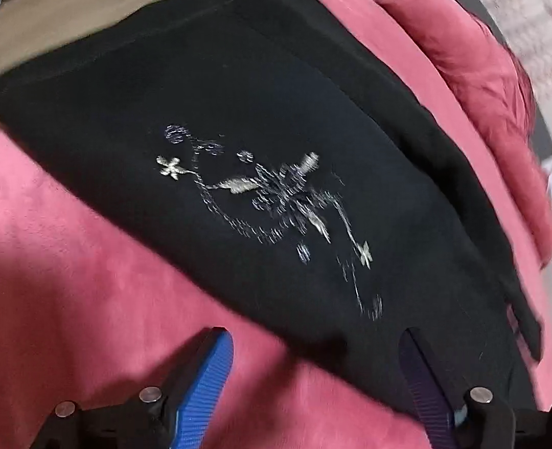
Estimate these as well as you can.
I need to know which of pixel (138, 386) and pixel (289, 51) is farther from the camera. That's pixel (289, 51).
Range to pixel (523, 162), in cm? Maybe 101.2 cm.
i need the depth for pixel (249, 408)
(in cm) That's 12.1 cm.
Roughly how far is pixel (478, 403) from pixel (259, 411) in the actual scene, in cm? About 9.6 cm.
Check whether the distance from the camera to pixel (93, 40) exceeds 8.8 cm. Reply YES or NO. YES
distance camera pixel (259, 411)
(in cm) About 12.3 cm.
